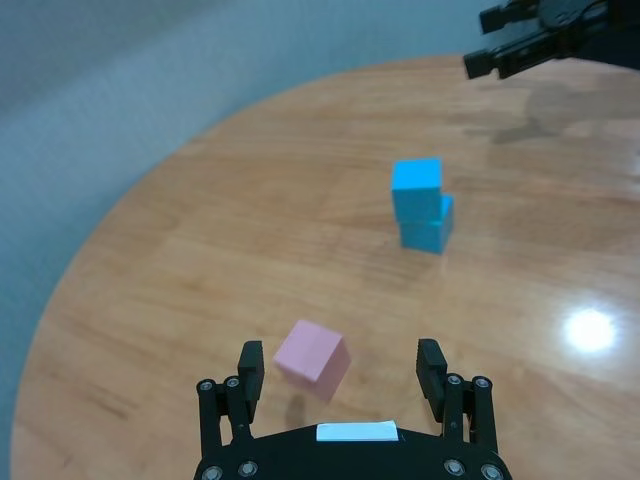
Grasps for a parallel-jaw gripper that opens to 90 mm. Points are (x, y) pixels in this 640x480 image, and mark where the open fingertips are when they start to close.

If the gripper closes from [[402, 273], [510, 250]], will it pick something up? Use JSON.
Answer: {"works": false, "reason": "misses"}

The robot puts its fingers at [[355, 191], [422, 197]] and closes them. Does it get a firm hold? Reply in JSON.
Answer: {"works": false, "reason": "finger_hits_object"}

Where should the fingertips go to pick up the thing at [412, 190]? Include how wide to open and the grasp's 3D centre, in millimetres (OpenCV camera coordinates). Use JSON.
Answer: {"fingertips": [[381, 207], [465, 209]], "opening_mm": 57, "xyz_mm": [74, -24, 271]}

